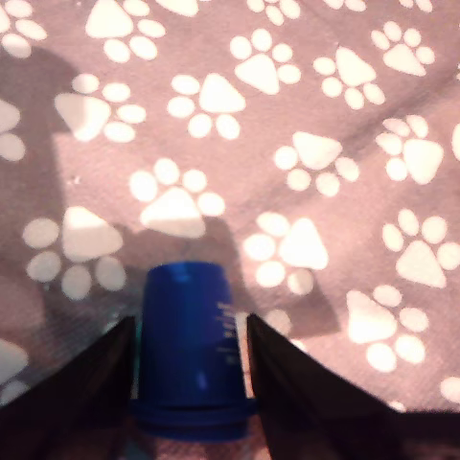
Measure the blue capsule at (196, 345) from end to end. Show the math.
Actual size ≈ 4.4 cm
Endpoints: (191, 440), (202, 262)
Size in pixels = √((202 - 191)² + (440 - 262)²) = 178 px
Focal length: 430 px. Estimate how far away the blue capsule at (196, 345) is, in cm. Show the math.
Depth = focal length × actual size / size in pixels = 430 × 4.4 / 178 = 10.6 cm
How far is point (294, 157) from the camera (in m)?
0.17
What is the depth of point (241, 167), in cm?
16.8
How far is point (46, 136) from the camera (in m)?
0.15
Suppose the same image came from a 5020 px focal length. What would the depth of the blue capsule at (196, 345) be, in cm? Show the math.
Depth = focal length × actual size / size in pixels = 5020 × 4.4 / 178 = 124.1 cm
